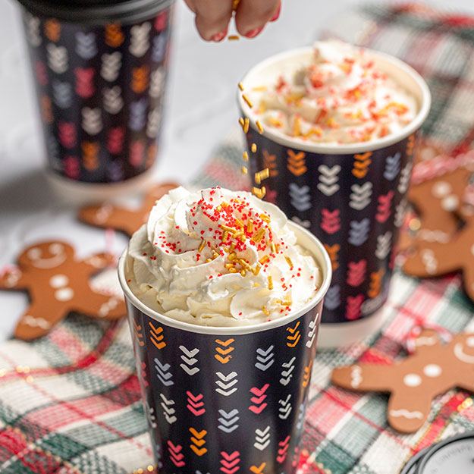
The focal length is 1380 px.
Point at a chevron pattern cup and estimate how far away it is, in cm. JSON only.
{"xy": [99, 93], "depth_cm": 77.2}
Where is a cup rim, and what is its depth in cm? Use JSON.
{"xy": [243, 328], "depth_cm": 54.2}
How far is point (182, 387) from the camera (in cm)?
56.4
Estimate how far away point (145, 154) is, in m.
0.813
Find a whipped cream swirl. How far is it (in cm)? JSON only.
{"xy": [220, 260], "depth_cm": 55.3}
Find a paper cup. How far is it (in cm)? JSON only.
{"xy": [343, 198], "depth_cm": 64.9}
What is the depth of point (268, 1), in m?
0.589
